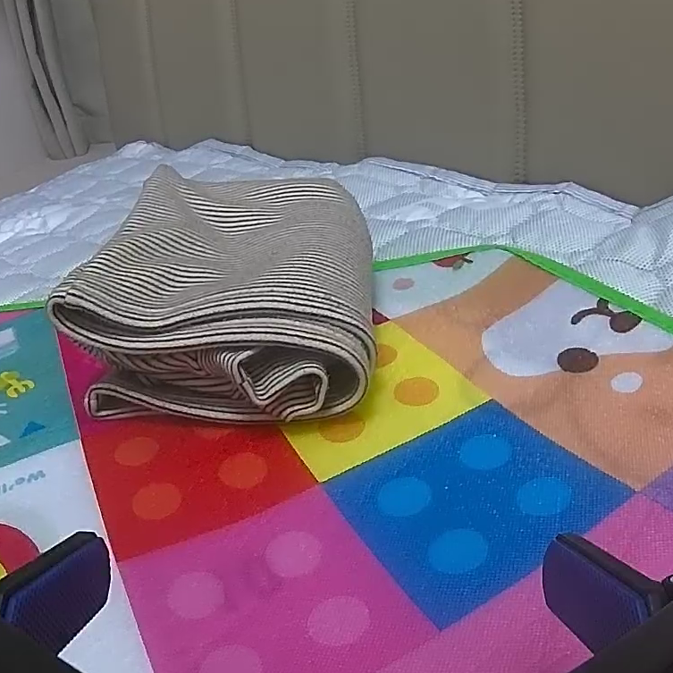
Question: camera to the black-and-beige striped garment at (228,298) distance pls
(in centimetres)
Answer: about 31.1 centimetres

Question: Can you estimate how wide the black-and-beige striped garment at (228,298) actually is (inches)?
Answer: about 6.1 inches

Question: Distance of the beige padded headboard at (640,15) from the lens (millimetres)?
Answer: about 421 millimetres

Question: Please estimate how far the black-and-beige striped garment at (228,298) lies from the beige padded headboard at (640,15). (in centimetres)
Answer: about 39.4 centimetres

